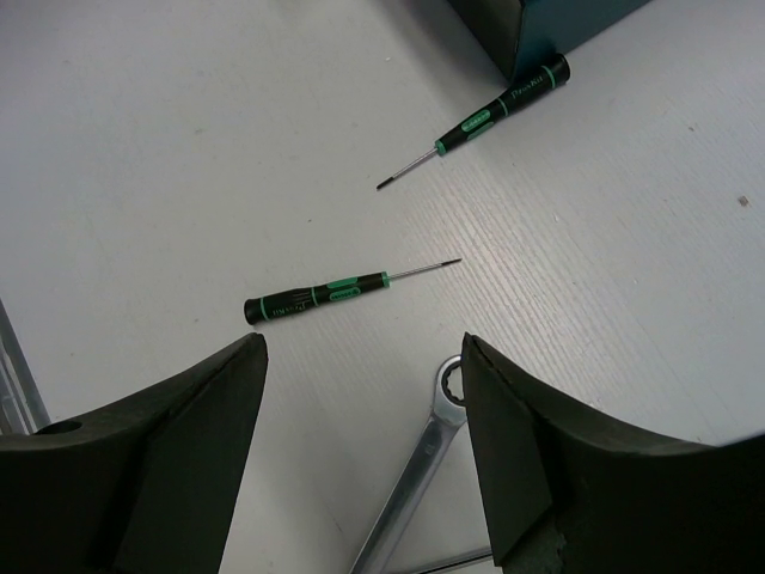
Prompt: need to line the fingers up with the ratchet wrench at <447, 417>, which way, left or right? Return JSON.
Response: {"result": "right"}

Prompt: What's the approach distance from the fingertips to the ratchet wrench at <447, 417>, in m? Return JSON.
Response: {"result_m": 0.044}

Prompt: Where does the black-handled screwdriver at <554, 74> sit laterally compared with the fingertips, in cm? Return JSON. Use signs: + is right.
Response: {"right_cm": 11.7}

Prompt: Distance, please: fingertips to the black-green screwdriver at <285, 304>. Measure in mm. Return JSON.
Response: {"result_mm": 175}

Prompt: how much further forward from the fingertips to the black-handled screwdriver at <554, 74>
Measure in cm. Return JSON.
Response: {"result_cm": 22.4}

